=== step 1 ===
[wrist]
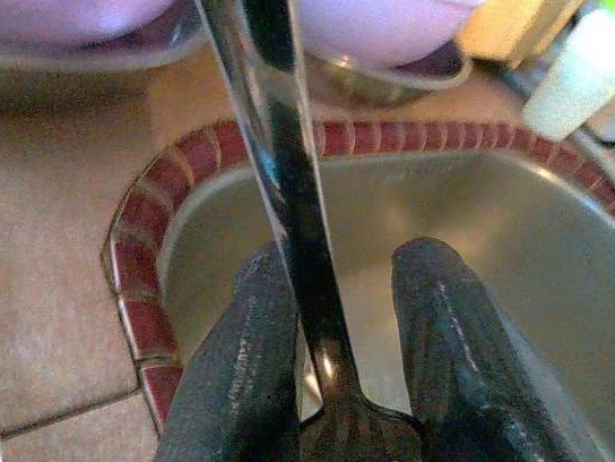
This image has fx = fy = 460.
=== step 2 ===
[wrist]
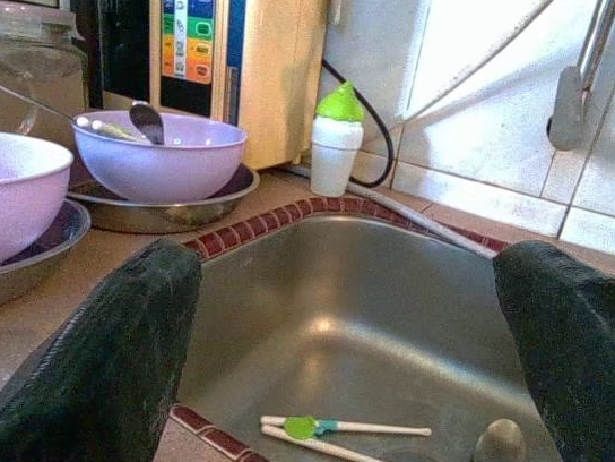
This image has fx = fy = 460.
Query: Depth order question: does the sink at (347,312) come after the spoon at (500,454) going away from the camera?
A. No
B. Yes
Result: B
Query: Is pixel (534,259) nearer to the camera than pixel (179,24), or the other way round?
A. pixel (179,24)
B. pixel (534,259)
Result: B
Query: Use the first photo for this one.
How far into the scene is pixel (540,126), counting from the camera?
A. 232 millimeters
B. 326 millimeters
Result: B
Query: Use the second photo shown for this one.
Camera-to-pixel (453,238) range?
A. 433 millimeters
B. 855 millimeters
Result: A
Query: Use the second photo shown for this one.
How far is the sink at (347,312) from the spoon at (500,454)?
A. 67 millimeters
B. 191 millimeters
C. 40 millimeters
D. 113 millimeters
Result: B
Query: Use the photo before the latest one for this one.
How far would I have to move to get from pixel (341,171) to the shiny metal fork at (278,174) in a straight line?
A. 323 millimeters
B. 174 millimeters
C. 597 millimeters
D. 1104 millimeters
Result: B
